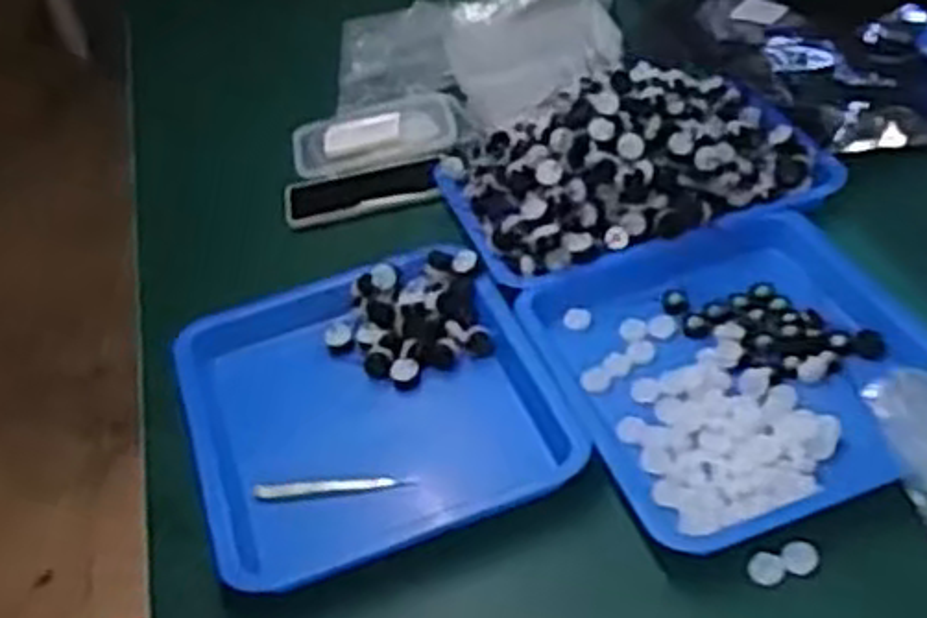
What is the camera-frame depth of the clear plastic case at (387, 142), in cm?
117.9
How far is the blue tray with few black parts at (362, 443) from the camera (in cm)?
87.1
